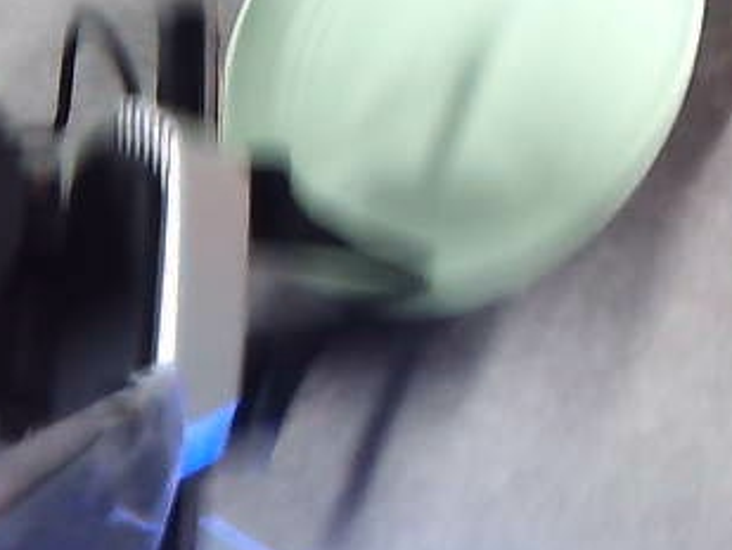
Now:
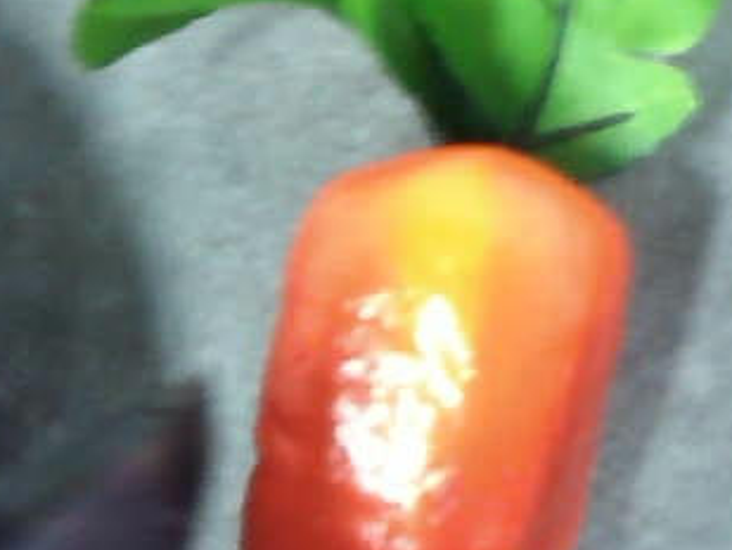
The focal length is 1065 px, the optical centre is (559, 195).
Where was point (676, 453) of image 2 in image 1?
out of view
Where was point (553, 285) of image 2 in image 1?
out of view
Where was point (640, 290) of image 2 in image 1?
out of view
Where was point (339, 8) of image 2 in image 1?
out of view
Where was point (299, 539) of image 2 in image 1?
on the gripper
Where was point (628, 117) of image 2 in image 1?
out of view
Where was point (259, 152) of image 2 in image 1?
out of view
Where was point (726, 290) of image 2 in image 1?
out of view
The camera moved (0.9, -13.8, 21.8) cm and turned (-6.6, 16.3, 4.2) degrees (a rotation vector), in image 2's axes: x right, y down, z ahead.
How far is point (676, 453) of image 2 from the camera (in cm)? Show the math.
In image 1: out of view, so can't triangulate
Depth ≈ 13.7 cm
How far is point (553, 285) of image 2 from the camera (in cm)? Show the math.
In image 1: out of view, so can't triangulate
Depth ≈ 11.0 cm
